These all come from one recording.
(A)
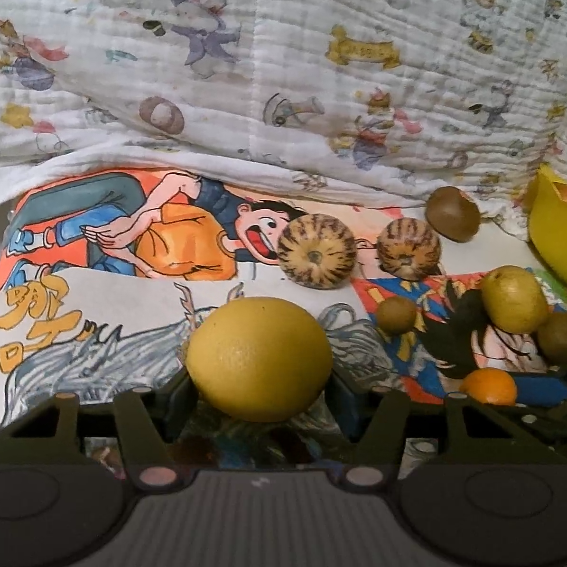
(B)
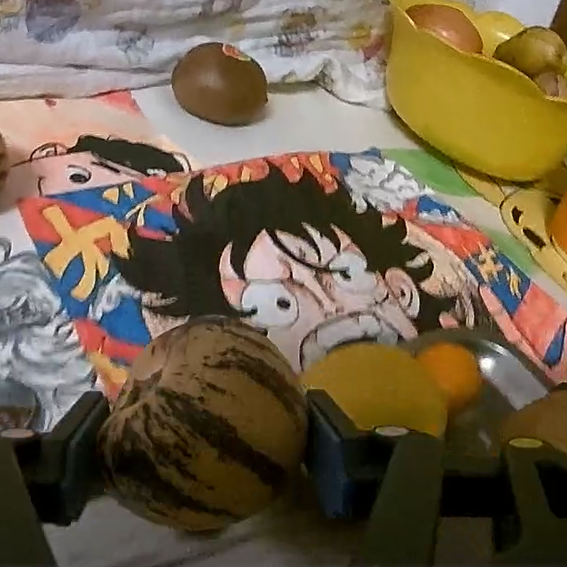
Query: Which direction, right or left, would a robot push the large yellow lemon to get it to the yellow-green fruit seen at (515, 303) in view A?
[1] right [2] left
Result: [1]
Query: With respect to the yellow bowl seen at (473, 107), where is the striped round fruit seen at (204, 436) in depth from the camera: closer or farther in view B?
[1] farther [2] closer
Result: [2]
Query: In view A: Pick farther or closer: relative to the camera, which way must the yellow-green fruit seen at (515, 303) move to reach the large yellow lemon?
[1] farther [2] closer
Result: [2]
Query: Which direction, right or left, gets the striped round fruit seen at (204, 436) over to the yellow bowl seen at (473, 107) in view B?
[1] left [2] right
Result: [2]
